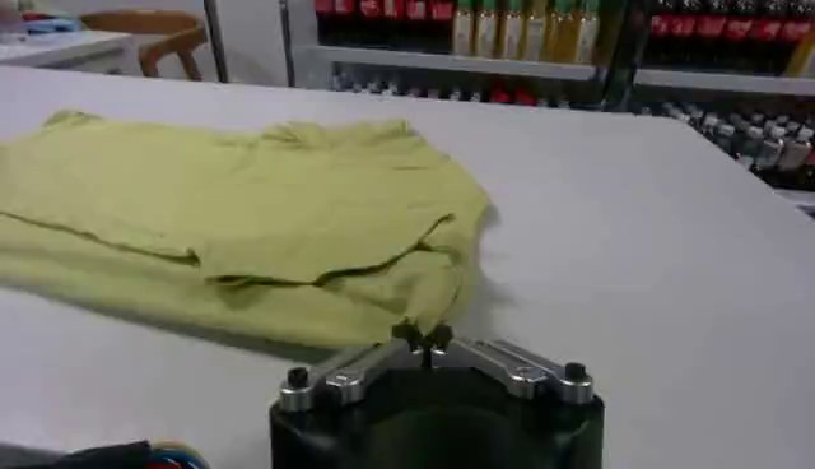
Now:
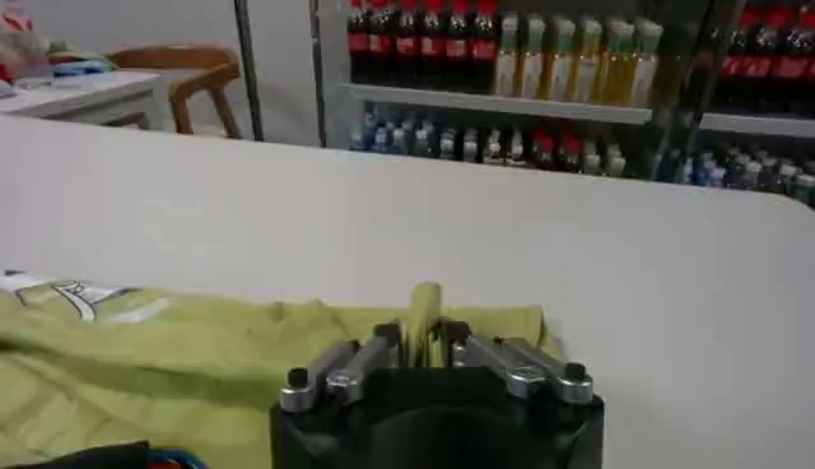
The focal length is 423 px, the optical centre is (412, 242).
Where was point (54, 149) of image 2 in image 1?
[51, 91]
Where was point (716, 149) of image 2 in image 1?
[652, 104]
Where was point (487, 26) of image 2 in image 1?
out of view
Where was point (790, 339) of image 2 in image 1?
[644, 199]
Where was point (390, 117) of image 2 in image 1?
[357, 80]
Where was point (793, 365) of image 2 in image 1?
[640, 211]
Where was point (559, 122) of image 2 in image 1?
[515, 82]
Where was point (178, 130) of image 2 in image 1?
hidden
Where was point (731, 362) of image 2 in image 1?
[599, 210]
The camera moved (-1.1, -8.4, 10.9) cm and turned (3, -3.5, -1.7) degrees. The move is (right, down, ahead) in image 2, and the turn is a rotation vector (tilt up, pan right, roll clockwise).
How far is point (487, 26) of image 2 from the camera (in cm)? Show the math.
Match in image 1: out of view, so can't triangulate
Estimated depth ≈ 113.9 cm
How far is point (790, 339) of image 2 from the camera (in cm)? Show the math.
Match in image 1: (644, 199)
Lens distortion: small
Without the rotation = (644, 199) rotated by (-3, 3.5, 1.7) degrees = (679, 228)
Disparity in x = 679 - 790 = -111 px
Pixels from centre = 679 - 412 = 267 px
Depth = (focal length × move right - pixels from centre × move ahead) / disparity = (423 × (-1.1) - 267 × 10.9) / (-111) = (-465.3 - 2910.3) / (-111) = -3375.6 / (-111) = 30.4 cm
